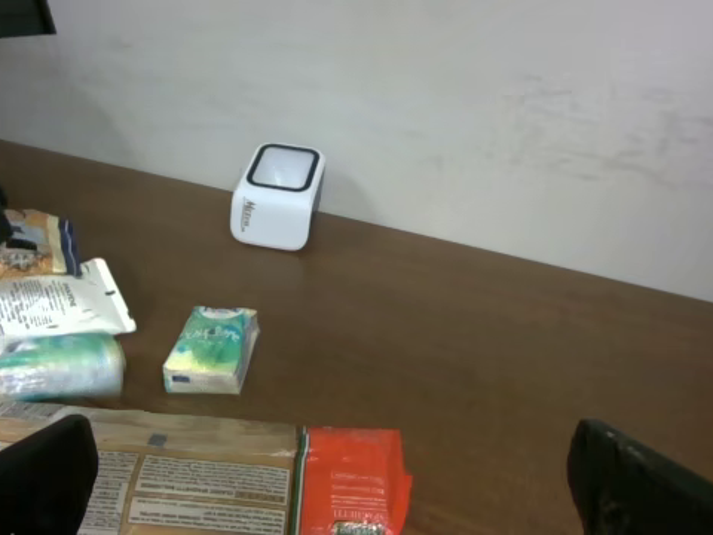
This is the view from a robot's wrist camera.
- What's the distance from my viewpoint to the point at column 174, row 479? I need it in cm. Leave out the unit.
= 23.6
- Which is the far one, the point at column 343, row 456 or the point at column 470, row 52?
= point at column 470, row 52
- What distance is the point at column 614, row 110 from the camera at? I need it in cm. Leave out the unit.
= 52.9
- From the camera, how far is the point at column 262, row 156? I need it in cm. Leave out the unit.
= 57.8
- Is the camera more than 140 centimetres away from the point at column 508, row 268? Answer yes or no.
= no
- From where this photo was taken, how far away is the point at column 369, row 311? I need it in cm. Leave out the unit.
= 46.4
